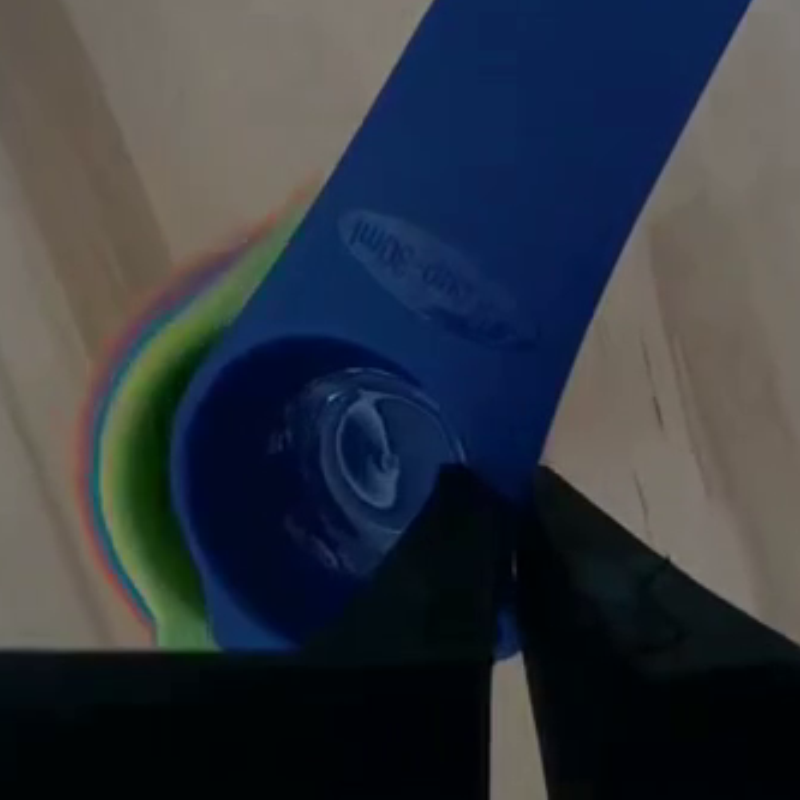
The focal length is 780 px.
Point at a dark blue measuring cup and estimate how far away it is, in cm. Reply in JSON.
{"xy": [383, 375], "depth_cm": 10.5}
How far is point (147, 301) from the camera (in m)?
0.189
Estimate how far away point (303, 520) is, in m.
0.118
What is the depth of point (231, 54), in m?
0.182
